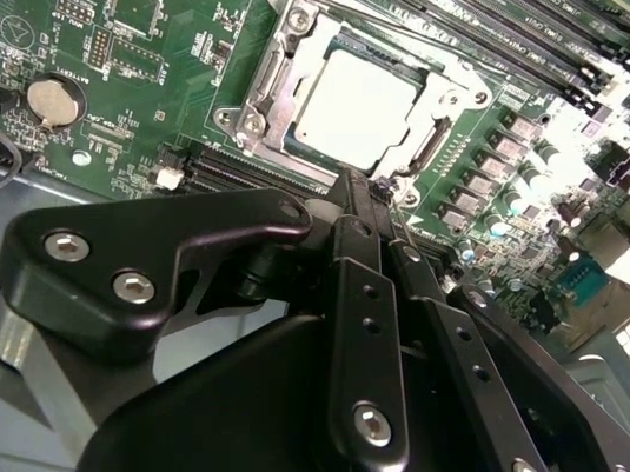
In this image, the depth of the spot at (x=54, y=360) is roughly 6.7 centimeters.
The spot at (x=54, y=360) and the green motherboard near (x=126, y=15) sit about 15.3 centimeters from each other.
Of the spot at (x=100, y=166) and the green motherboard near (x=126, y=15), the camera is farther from the spot at (x=100, y=166).
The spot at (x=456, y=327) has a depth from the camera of 9.5 centimeters.
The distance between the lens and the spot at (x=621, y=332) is 22.4 centimeters.
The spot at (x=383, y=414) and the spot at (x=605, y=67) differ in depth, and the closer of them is the spot at (x=383, y=414).
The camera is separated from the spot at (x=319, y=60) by 17.9 centimeters.
